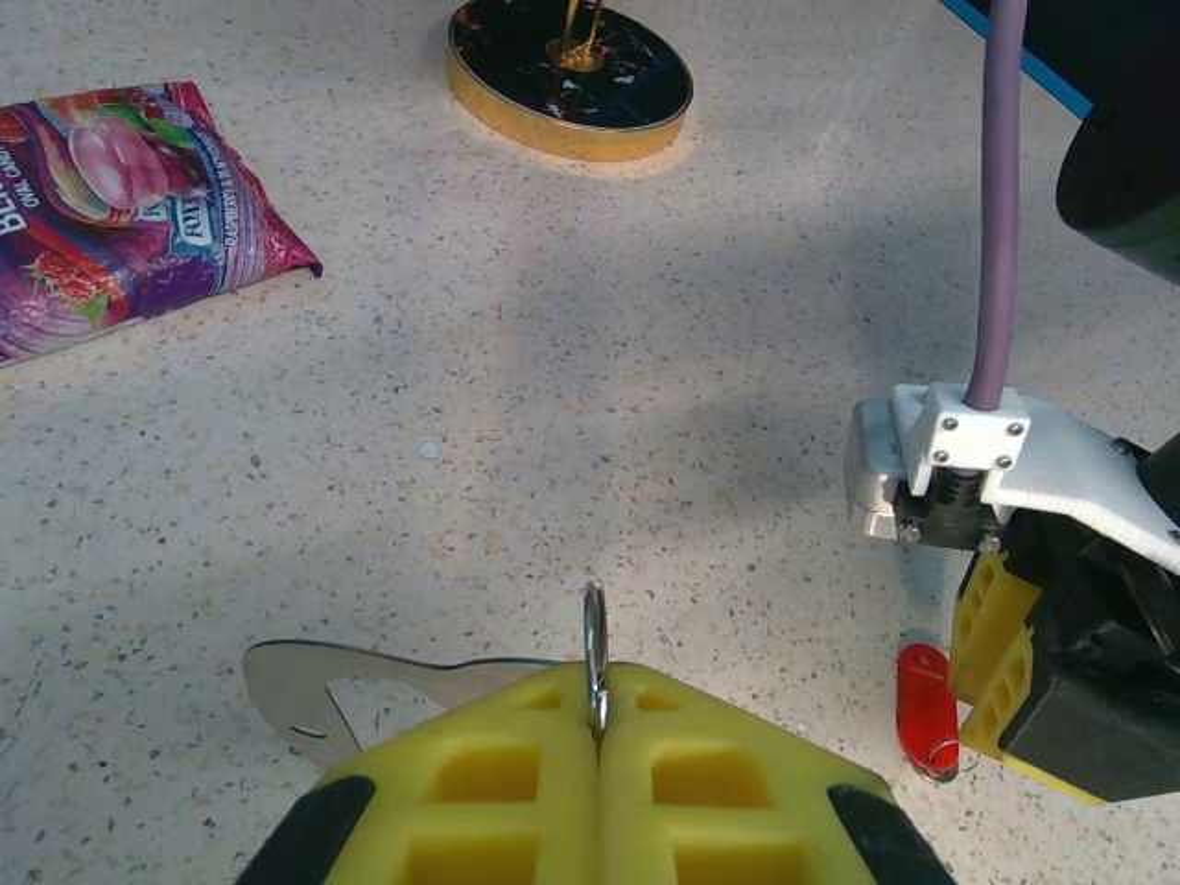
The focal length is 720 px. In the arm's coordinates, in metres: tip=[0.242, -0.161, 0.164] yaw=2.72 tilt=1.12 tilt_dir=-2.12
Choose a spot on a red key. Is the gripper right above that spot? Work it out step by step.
Red key: pixel (928, 710)
Where the gripper would land: (471, 849)
Gap right in the picture ≈ 0.162 m
Gap up in the picture ≈ 0.051 m
Picture right, in the arm's axes = (cos(yaw), sin(yaw)) = (cos(2.72), sin(2.72)) = (-0.912, 0.409)
Picture up, in the arm's axes = (-sin(yaw), cos(yaw)) = (-0.409, -0.912)
Move = gap right * picture right + gap up * picture up = 0.162 * (-0.912, 0.409) + 0.051 * (-0.409, -0.912) = (-0.169, 0.020) m
New position = tip + move = (0.242, -0.161) + (-0.169, 0.020) = (0.073, -0.141) m
Distance to move = sqrt((-0.169)^2 + 0.020^2) = 0.170 m
Lined up (within 0.02 m)? 0.170 >= 0.02, so no
